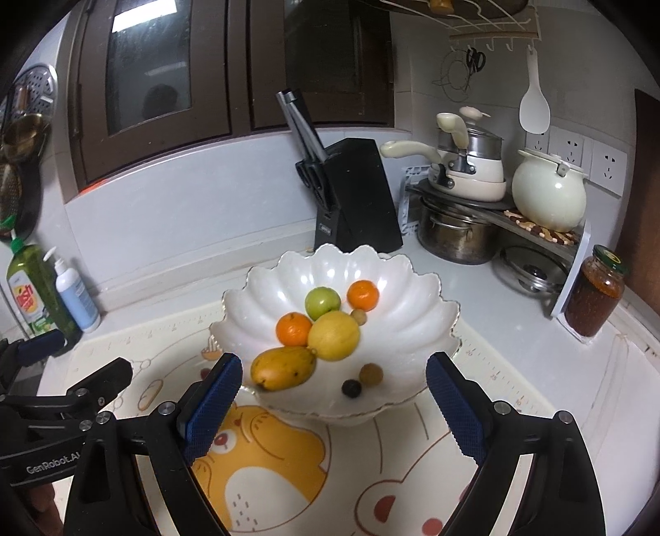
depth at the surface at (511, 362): 0.273 m
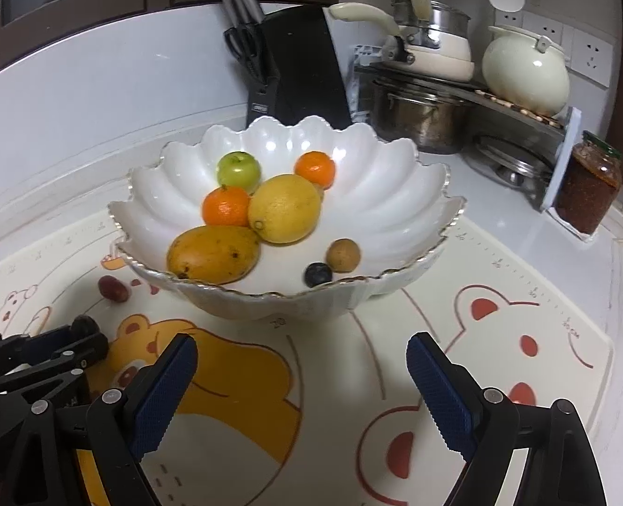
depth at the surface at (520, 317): 0.197 m
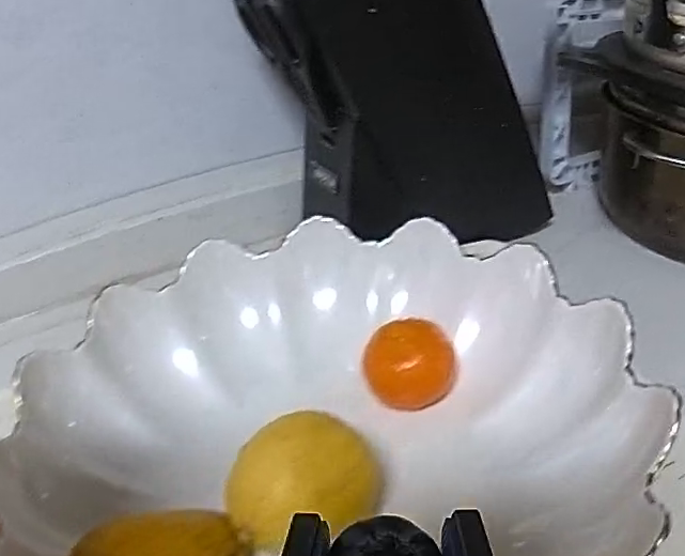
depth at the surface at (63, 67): 0.419 m
